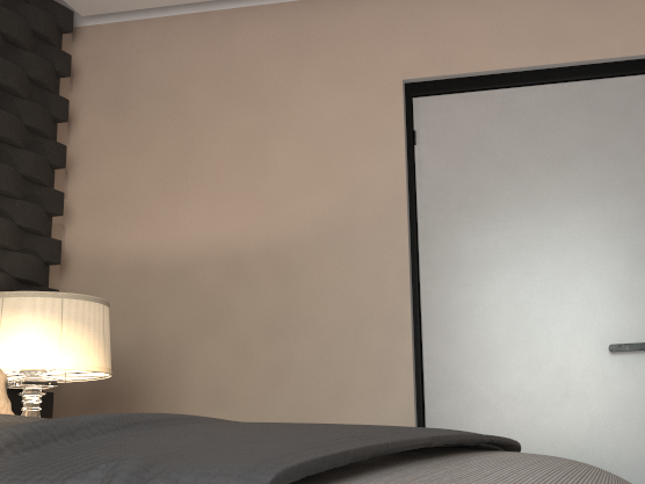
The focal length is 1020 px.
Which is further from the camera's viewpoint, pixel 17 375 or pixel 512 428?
pixel 512 428

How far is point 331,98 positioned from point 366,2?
0.44 meters

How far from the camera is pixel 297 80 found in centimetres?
425

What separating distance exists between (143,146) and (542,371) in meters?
1.90

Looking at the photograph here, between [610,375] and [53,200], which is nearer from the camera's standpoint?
[610,375]

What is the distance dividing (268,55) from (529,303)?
1510mm

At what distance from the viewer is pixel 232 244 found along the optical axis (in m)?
4.18

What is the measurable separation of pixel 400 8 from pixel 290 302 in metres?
1.29

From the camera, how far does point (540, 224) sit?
3.90m

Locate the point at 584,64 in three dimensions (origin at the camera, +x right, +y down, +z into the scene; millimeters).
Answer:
(1040, -706, 3961)

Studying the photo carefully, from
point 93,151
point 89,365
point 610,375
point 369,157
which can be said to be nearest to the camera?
point 89,365

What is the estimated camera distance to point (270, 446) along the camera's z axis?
644 millimetres

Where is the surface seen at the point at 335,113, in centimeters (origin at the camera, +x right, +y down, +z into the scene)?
(6, -53, 417)

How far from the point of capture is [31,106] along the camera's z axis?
406 cm

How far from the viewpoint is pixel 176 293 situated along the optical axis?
4201 millimetres

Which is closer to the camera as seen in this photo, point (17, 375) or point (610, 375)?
point (17, 375)

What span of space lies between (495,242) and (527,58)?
2.45ft

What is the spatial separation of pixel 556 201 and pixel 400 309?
0.73m

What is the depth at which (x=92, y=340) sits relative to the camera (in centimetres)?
313

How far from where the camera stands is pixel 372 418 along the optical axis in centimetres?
388

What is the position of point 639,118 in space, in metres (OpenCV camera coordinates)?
(1.24, -0.48, 3.87)

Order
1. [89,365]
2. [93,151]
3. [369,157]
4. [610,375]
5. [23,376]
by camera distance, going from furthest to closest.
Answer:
[93,151]
[369,157]
[610,375]
[23,376]
[89,365]

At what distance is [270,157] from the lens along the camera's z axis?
4.21 m
